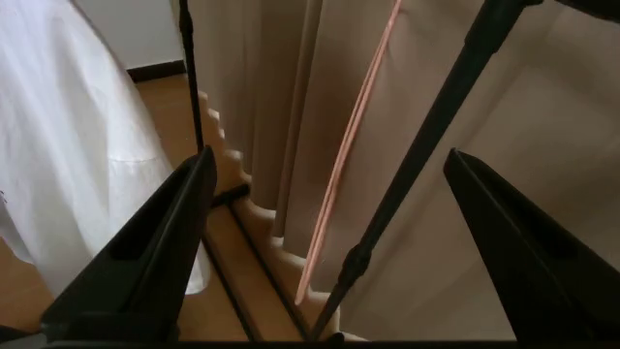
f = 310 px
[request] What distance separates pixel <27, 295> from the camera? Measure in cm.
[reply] 99.1
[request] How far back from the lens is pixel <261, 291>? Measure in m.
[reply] 1.201
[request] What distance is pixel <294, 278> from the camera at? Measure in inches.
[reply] 48.7
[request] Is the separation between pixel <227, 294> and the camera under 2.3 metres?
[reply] yes
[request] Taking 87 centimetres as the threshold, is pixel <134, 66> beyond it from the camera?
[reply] yes
